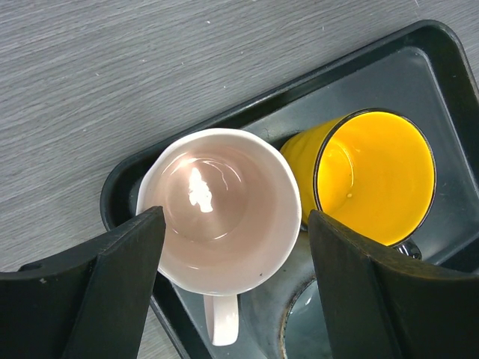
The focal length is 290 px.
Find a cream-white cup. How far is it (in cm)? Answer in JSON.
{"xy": [223, 185], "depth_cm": 21.8}
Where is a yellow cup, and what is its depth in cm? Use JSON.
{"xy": [363, 167], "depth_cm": 24.8}
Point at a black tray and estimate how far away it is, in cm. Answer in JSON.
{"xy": [415, 74], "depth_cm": 28.2}
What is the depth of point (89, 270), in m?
0.08
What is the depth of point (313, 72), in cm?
23.4
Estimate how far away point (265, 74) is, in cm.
24.7
